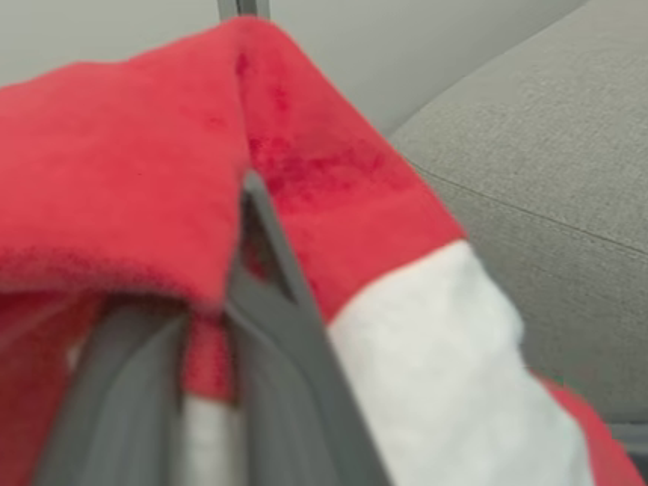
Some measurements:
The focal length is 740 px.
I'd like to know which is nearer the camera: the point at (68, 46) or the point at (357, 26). the point at (68, 46)
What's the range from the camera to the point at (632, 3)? 27.9 in
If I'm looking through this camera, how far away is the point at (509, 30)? 46.0 in
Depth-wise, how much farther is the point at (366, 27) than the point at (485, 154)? 13.8 in
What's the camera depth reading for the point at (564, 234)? 19.0 in
